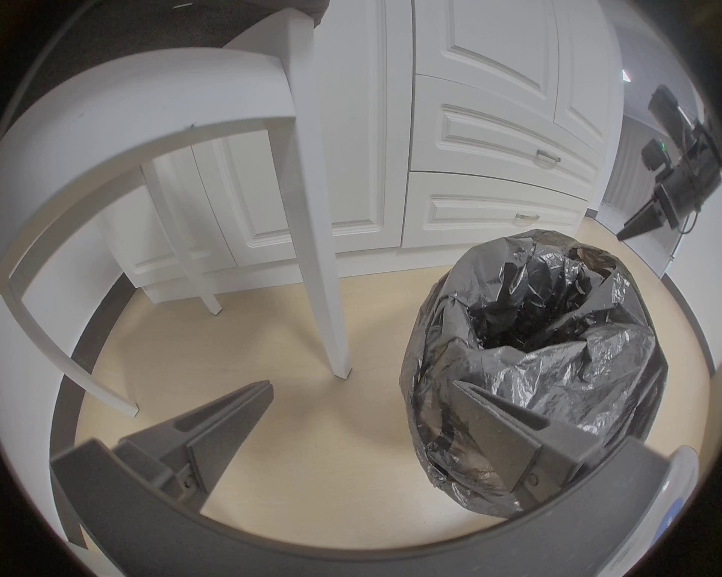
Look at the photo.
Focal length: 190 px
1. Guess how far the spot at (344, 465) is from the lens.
It's about 22 centimeters away.
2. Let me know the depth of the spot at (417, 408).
The depth is 11 centimeters.
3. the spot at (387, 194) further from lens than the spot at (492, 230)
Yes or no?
No
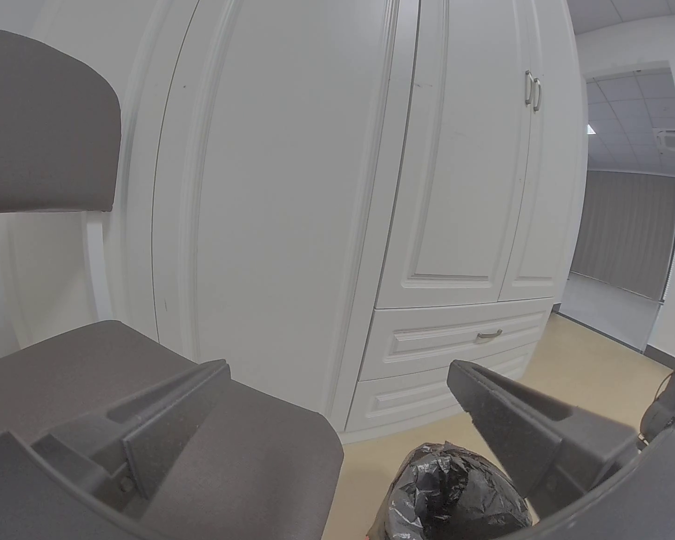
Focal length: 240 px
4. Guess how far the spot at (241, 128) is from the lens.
It's about 31 centimeters away.
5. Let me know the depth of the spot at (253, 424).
The depth is 19 centimeters.
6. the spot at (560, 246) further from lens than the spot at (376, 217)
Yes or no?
Yes
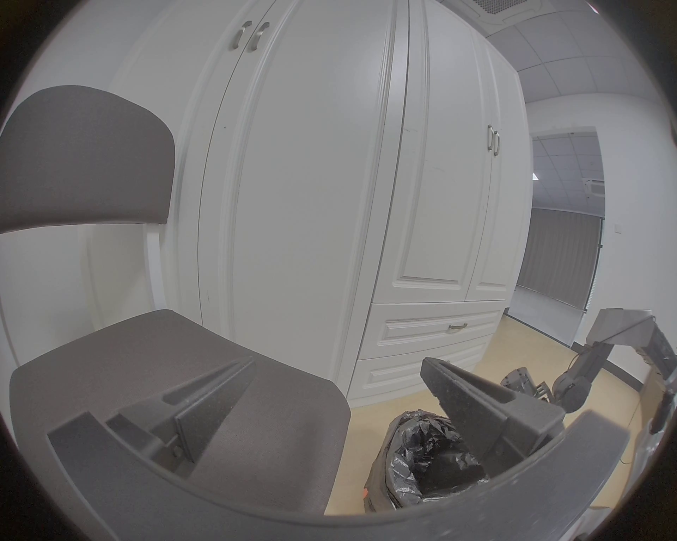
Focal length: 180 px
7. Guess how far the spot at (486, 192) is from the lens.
It's about 48 centimeters away.
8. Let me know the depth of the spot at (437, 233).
The depth is 46 centimeters.
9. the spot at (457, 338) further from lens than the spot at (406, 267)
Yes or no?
Yes
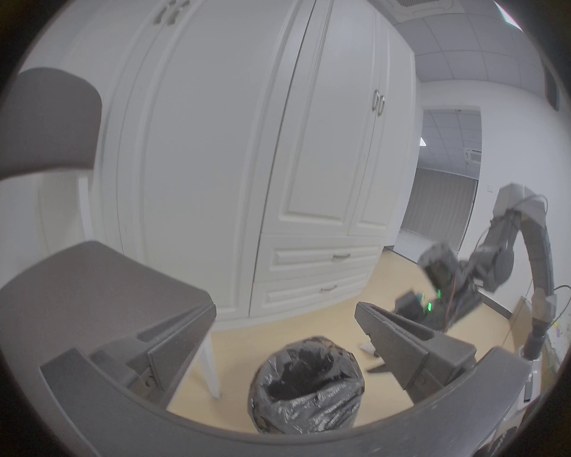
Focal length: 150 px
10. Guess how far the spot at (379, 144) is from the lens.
It's about 56 centimeters away.
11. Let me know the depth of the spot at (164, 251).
The depth is 35 centimeters.
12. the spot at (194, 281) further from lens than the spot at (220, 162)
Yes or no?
Yes
